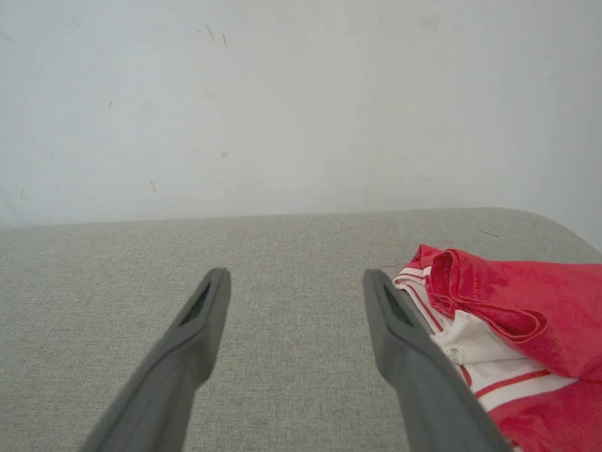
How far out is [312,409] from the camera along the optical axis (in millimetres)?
204

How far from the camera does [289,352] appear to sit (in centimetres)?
23.9

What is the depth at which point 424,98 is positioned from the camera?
0.499 metres

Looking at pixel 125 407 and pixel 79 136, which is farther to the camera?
pixel 79 136

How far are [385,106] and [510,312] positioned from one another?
0.369 meters

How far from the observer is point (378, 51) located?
468 millimetres

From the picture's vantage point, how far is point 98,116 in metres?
0.509

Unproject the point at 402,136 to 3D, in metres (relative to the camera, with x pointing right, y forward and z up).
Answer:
(0.151, 0.526, 0.133)

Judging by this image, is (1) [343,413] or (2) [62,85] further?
(2) [62,85]

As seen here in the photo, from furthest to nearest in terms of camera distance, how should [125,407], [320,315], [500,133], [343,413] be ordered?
[500,133] > [320,315] > [343,413] > [125,407]

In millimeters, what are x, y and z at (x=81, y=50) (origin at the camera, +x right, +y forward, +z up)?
(-294, 462, 235)

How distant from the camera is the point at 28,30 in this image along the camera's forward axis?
17.64 inches

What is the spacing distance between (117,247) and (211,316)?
335 mm

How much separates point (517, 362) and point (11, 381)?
0.328 metres

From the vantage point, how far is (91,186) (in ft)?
1.856

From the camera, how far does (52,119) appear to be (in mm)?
509

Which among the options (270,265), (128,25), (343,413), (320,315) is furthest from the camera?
(128,25)

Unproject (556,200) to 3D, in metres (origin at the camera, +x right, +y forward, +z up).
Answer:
(0.422, 0.575, 0.041)

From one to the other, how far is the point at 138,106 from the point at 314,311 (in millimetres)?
411

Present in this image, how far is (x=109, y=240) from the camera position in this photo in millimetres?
388

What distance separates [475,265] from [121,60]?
49.5 cm

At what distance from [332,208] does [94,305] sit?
385mm
